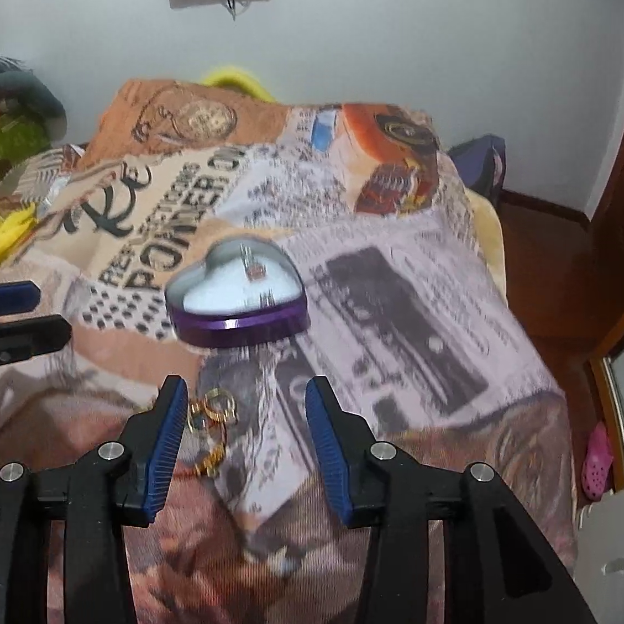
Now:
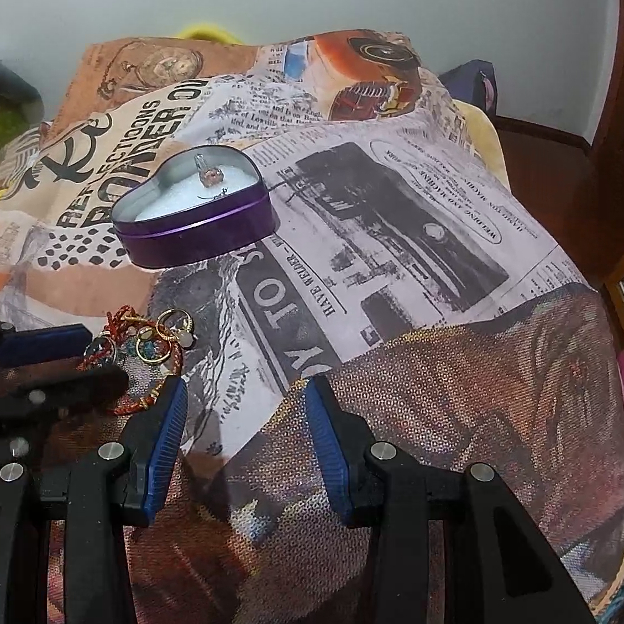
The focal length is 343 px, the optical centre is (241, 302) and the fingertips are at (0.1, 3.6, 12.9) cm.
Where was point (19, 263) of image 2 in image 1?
[64, 315]
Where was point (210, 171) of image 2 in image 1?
[255, 266]
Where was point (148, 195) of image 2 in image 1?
[196, 278]
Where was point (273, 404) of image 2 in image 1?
[301, 478]
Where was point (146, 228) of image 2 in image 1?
[199, 316]
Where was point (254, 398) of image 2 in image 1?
[286, 473]
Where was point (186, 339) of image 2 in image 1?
[230, 419]
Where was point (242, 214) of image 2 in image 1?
[284, 317]
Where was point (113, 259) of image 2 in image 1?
[158, 331]
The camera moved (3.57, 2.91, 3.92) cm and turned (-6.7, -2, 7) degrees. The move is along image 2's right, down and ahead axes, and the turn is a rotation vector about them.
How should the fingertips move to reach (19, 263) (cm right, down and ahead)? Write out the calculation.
Match in image 1: (64, 315)
Lens distortion: too large to triangulate
Depth ≈ 22.9 cm
Right of the camera ≈ -17.6 cm
Down from the camera ≈ -3.0 cm
Offset = (right, down, depth) − fingertips = (-17.6, -3.0, 22.9) − (0.1, 3.6, 12.9) = (-17.7, -6.6, 10.0) cm
Between the fingers? no
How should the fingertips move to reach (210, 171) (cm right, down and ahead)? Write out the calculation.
Match in image 1: (255, 266)
Lens distortion: too large to triangulate
Depth ≈ 22.1 cm
Right of the camera ≈ -2.1 cm
Down from the camera ≈ -8.9 cm
Offset = (right, down, depth) − fingertips = (-2.1, -8.9, 22.1) − (0.1, 3.6, 12.9) = (-2.2, -12.5, 9.2) cm
Between the fingers? no
